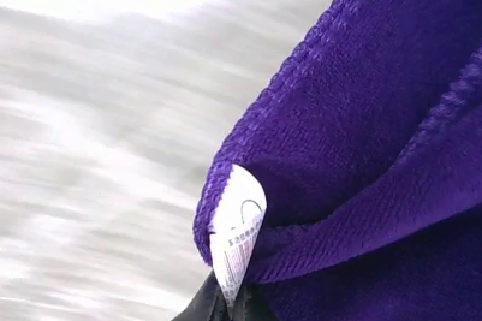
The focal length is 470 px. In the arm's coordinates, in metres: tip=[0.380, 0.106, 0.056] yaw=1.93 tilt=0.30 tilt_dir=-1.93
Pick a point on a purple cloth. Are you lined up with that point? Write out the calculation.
Purple cloth: at (435, 143)
Going straight down, the gripper lands at: (264, 201)
Error right in the picture ≈ 0.053 m
Error up in the picture ≈ 0.040 m
Picture right, in the arm's axes = (cos(yaw), sin(yaw)) = (cos(1.93), sin(1.93)) = (-0.352, 0.936)
Picture up, in the arm's axes = (-sin(yaw), cos(yaw)) = (-0.936, -0.352)
Move = error right · picture right + error up · picture up = 0.053 · (-0.352, 0.936) + 0.040 · (-0.936, -0.352) = (-0.056, 0.036) m
Goal = tip + move = (0.380, 0.106) + (-0.056, 0.036) = (0.324, 0.142) m
Distance to move = √((-0.056)² + 0.036²) = 0.067 m
Lined up (within 0.02 m)? 0.067 ≥ 0.02, so no
